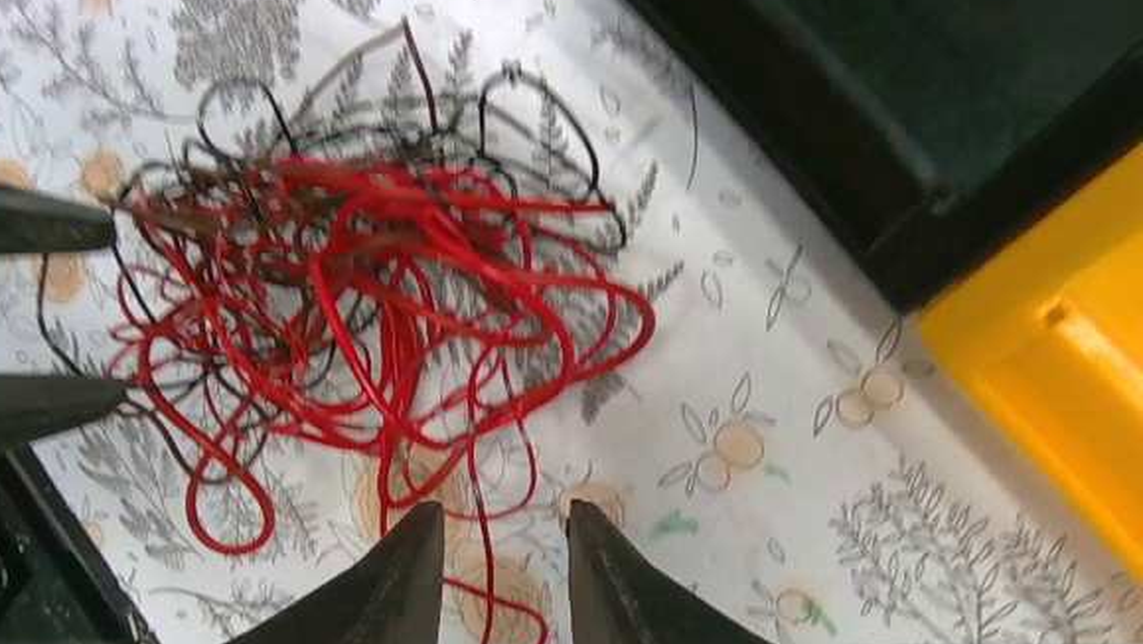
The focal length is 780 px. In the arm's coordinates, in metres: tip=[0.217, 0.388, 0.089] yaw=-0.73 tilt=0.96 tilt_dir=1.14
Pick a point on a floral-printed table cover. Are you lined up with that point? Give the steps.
Floral-printed table cover: at (790, 459)
Going straight down, the gripper lands at: (606, 495)
Error right in the image ≈ 0.048 m
Error up in the image ≈ 0.011 m
Image right, in the arm's axes = (cos(yaw), sin(yaw)) = (cos(-0.73), sin(-0.73)) = (0.745, -0.667)
Image up, in the arm's axes = (-sin(yaw), cos(yaw)) = (0.667, 0.745)
Move = error right × image right + error up × image up = 0.048 × (0.745, -0.667) + 0.011 × (0.667, 0.745) = (0.043, -0.024) m
New position = tip + move = (0.217, 0.388) + (0.043, -0.024) = (0.260, 0.364) m
Length of the move = √(0.043² + (-0.024)²) = 0.049 m
Lined up (within 0.02 m)? 0.049 ≥ 0.02, so no
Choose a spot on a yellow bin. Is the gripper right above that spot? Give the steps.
Yellow bin: at (1039, 332)
Going straight down, the gripper lands at: (606, 495)
Error right in the image ≈ 0.093 m
Error up in the image ≈ 0.035 m
Image right, in the arm's axes = (cos(yaw), sin(yaw)) = (cos(-0.73), sin(-0.73)) = (0.745, -0.667)
Image up, in the arm's axes = (-sin(yaw), cos(yaw)) = (0.667, 0.745)
Move = error right × image right + error up × image up = 0.093 × (0.745, -0.667) + 0.035 × (0.667, 0.745) = (0.093, -0.036) m
New position = tip + move = (0.217, 0.388) + (0.093, -0.036) = (0.310, 0.352) m
Length of the move = √(0.093² + (-0.036)²) = 0.100 m
Lined up (within 0.02 m)? 0.100 ≥ 0.02, so no
